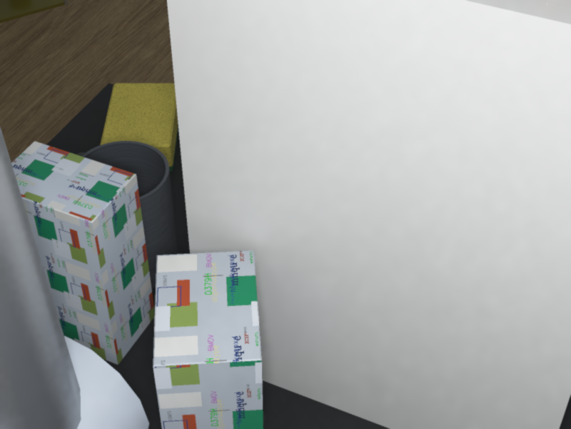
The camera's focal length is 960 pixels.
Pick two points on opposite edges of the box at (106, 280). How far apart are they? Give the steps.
Physical span ≈ 18.1 cm
Edges: (68, 152), (128, 350)
Apparent span = sqrt((128 - 68)^2 + (350 - 152)^2) = 207 px
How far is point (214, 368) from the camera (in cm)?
62.9
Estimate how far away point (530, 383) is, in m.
0.668
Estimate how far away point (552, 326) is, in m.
0.625
